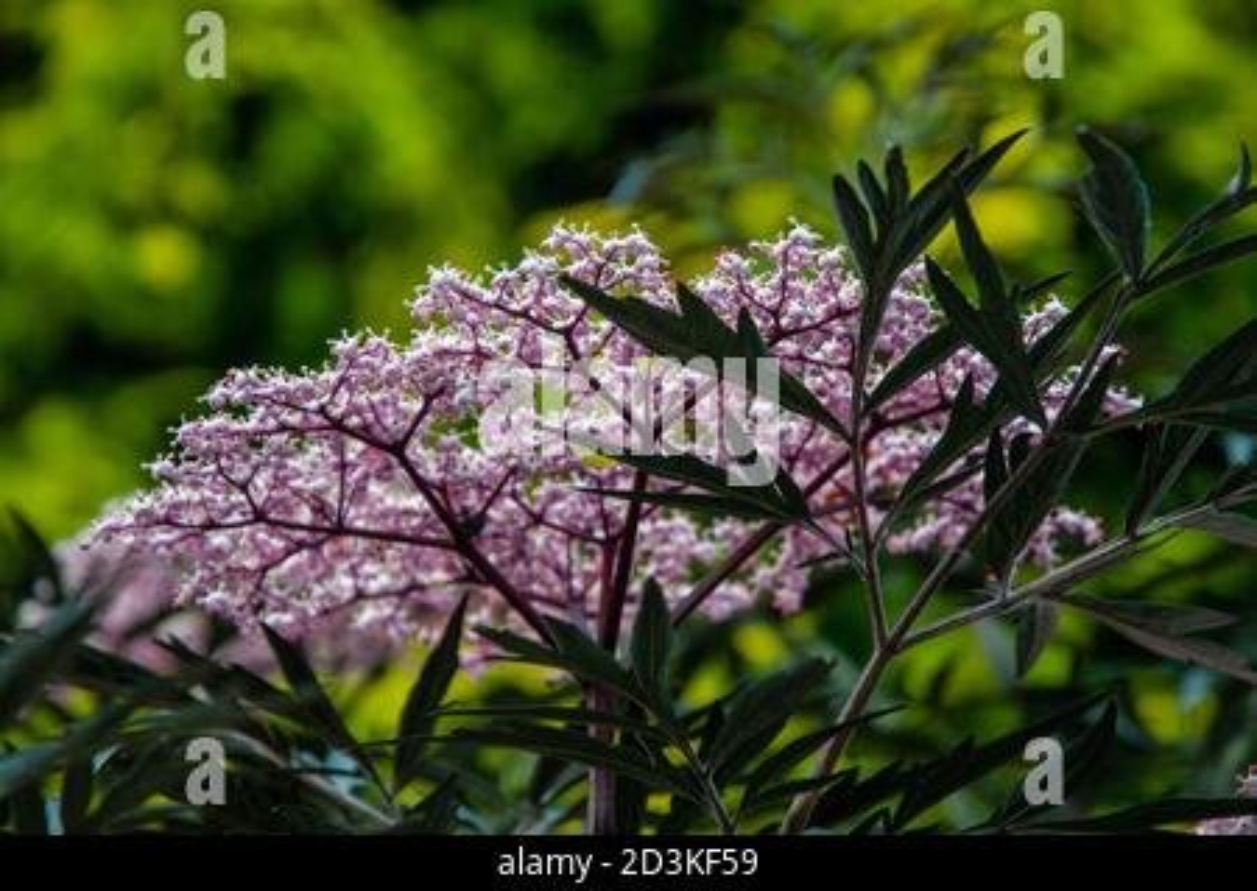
Between the elderflower cluster located at (532, 520) and the pointed leaflet located at (699, 339), the one that comes first in depth is the pointed leaflet.
Looking through the camera, the dark green leaf located at (428, 696) is about 48.7 centimetres away.
The 3D distance between the surface at (1026, 479) and the elderflower cluster located at (532, 520) comes to 10.5 centimetres.
The scene depth at the surface at (1026, 479) is 44.4 centimetres.
Along the camera's viewing axis, the surface at (822, 344) is 47.2 centimetres out.
The range from the camera to the surface at (565, 370) is 46.8 centimetres.
The distance between the lens and the surface at (484, 317) is 46.6 centimetres.
